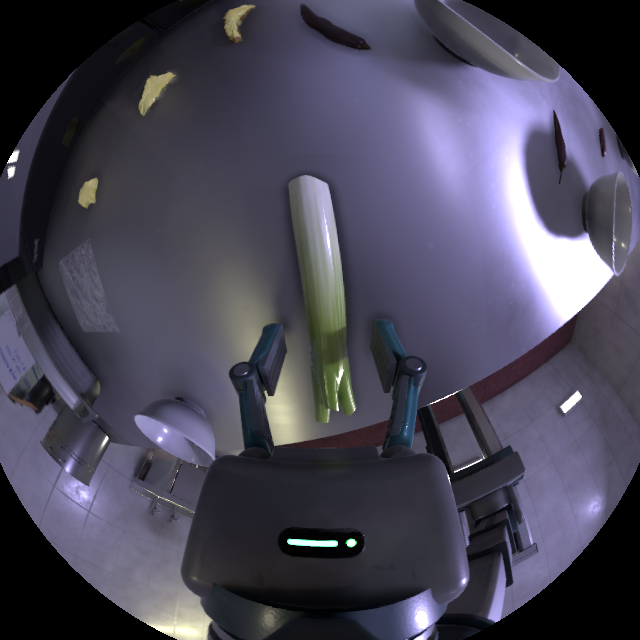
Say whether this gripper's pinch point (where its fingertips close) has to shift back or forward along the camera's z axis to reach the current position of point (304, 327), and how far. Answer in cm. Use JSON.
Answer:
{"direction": "forward", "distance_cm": 1.8}

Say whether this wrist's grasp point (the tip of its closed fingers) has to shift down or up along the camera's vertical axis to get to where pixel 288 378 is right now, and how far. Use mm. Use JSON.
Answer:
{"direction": "down", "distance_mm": 35}

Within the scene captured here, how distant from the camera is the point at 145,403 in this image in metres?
0.235

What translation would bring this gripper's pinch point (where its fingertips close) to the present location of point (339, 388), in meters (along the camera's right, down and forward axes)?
(0.011, 0.038, 0.027)

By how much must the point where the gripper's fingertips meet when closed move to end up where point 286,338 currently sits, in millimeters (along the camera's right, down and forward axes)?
(-31, -3, 24)

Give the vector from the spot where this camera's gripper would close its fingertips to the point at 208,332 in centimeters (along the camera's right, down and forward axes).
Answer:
(-9.8, -0.6, 2.4)

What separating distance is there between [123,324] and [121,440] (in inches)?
27.53

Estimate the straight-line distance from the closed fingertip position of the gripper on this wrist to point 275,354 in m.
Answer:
0.034

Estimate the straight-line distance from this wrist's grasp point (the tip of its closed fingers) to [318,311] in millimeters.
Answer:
26

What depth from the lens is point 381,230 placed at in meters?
0.117

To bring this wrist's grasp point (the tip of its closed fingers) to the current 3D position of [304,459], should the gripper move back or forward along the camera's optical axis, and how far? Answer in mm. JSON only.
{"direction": "back", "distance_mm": 84}

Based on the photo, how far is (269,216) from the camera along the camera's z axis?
4.52 inches

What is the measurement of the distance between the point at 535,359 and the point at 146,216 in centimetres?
248.4

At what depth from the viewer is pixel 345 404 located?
177mm

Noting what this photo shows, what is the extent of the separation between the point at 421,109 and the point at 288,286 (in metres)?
0.152

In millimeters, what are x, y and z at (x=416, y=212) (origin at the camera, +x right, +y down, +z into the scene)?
(60, -66, 110)

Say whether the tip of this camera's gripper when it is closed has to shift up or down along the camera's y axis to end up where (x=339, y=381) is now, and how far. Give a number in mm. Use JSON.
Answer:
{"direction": "down", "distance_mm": 30}

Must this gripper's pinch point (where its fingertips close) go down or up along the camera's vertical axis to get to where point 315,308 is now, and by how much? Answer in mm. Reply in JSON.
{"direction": "up", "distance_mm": 23}

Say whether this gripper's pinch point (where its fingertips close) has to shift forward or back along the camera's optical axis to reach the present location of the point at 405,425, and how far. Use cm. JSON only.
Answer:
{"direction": "back", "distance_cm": 6.6}

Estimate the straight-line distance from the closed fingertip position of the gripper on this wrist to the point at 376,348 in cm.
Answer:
3.1
